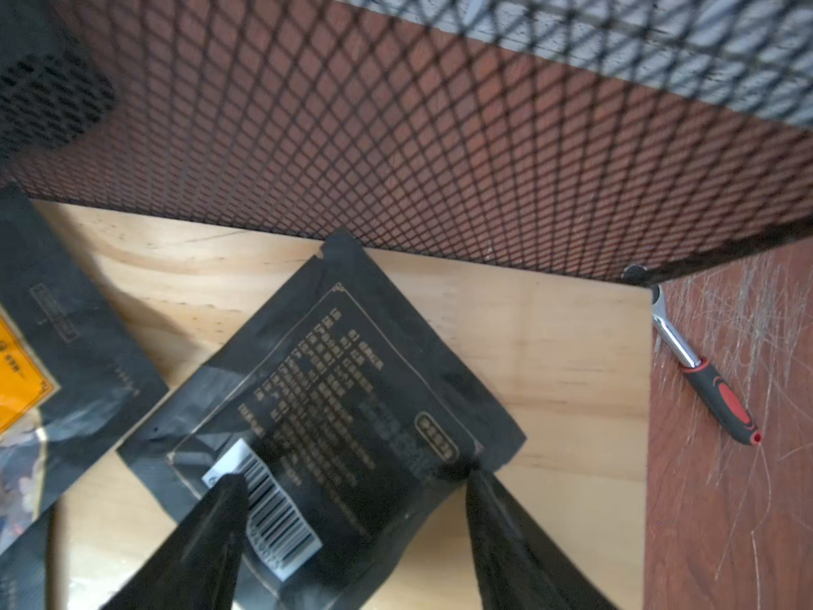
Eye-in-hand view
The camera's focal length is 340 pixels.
To keep a napkin apart from the red-and-black ratchet at 704,370, which side of the photo, right or left, should it be placed on? -> Left.
Someone sees this photo reflected in a mirror. Which half, left or right, should they look at to find the red-and-black ratchet at 704,370? -> Left.
